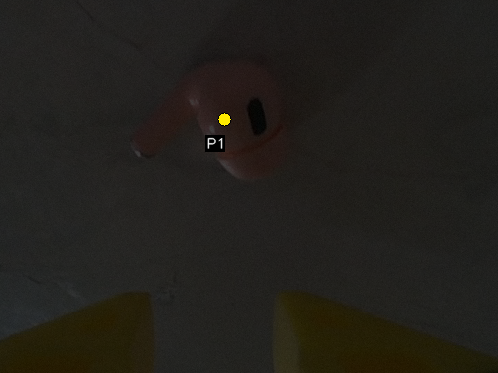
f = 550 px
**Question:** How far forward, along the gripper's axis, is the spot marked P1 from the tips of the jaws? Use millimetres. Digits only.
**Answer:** 19

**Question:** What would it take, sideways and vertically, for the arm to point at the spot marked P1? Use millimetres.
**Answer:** right 2, up 28

